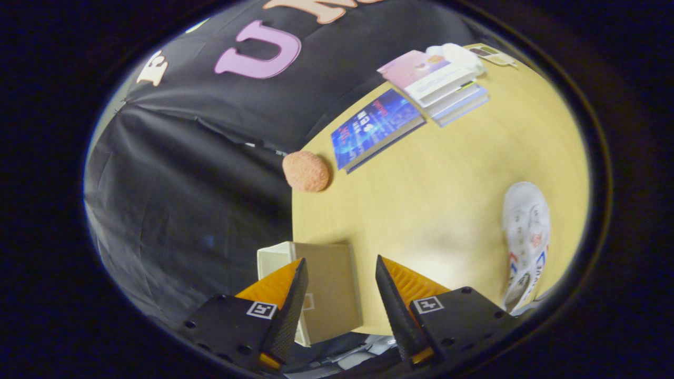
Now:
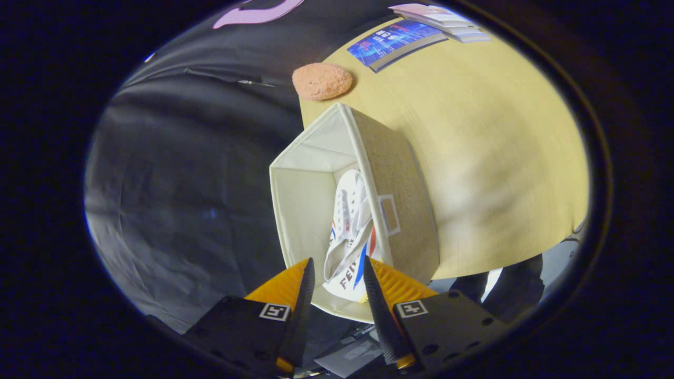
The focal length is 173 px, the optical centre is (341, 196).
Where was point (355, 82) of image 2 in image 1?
[331, 179]
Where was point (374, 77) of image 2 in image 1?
[346, 177]
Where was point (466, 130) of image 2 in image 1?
[398, 245]
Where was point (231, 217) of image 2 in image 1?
[228, 268]
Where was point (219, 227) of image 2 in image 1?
[218, 273]
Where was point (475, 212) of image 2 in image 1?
hidden
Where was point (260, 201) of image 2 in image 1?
[252, 260]
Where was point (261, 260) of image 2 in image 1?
hidden
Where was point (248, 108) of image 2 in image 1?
[250, 175]
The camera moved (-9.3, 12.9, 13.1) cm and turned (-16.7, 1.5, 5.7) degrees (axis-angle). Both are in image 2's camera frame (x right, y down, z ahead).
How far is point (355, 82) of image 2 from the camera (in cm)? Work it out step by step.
Match in image 1: (331, 179)
Lens distortion: too large to triangulate
Depth by eye ≈ 35.3 cm
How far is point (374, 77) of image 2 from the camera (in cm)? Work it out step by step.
Match in image 1: (346, 177)
Lens distortion: too large to triangulate
Depth by eye ≈ 31.1 cm
